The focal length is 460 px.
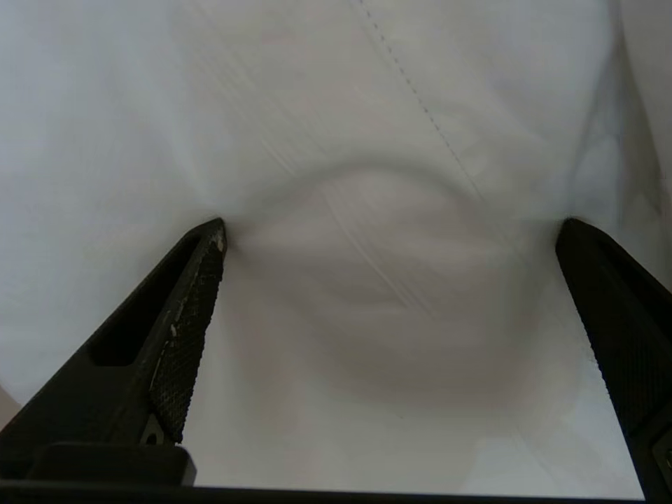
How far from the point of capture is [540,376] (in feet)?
0.506

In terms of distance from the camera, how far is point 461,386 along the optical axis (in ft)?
0.523

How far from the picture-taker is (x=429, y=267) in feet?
0.461

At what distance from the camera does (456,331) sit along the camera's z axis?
15.0 centimetres

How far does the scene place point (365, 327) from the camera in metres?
0.149

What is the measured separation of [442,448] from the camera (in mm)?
166

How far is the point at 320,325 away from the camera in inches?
5.77

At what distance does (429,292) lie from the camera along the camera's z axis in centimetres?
14.4
